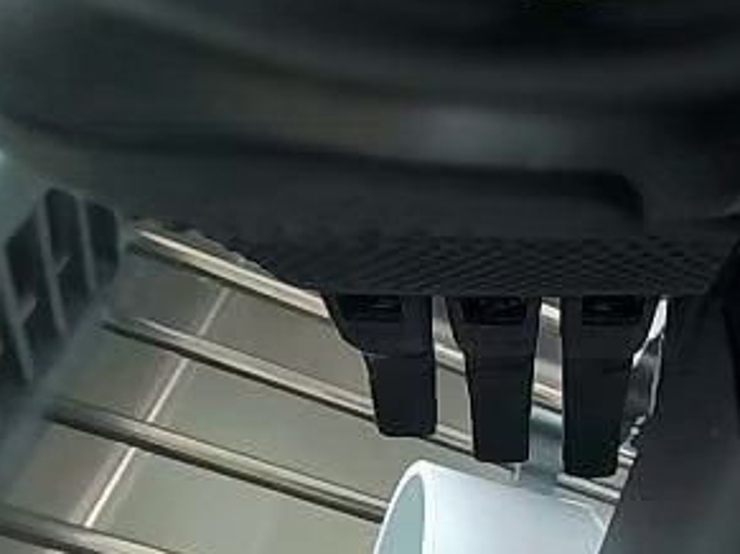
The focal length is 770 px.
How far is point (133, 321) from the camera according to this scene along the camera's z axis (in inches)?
9.88

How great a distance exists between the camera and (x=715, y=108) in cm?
4.7

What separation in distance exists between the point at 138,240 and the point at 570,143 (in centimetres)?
22.5

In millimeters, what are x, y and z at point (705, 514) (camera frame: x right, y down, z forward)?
(25, 17, 52)

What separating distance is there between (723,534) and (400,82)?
38 mm

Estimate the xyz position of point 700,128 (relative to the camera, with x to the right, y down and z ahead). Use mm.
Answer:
(21, -10, 48)

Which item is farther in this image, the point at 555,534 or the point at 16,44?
the point at 555,534

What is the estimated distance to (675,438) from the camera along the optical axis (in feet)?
0.196

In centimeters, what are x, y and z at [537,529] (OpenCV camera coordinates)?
(3.2, 5.0, 14.5)

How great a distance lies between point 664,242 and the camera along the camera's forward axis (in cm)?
7.1

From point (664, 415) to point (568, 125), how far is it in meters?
0.029

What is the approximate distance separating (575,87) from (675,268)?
3.4 centimetres

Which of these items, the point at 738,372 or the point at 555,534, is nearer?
the point at 738,372

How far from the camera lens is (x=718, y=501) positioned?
51 mm

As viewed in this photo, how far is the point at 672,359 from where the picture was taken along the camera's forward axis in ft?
0.218

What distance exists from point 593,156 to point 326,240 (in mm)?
36

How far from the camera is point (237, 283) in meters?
0.270

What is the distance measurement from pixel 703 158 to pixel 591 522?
126 mm

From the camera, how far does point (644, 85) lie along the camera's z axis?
4.6 centimetres

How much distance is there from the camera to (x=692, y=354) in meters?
0.061
